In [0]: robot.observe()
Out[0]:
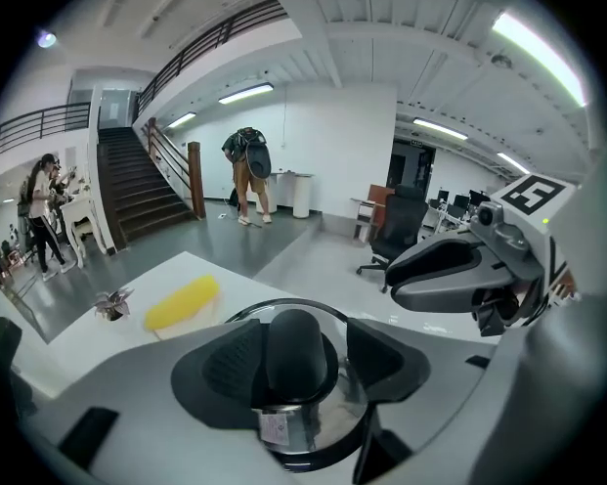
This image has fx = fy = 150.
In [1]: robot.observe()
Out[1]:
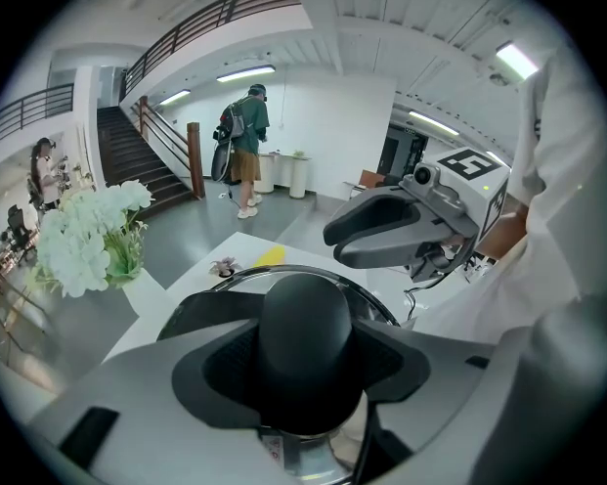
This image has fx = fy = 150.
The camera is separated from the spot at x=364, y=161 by 8 feet.
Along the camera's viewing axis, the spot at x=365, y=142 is 8 feet out.
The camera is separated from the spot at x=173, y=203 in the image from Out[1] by 6 feet.
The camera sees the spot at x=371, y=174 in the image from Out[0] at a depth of 8 feet.
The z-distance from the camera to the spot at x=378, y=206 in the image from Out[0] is 7 feet.
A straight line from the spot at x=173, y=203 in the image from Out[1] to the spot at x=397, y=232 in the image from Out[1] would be 10 feet long.
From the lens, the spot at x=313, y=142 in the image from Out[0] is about 8 feet away.
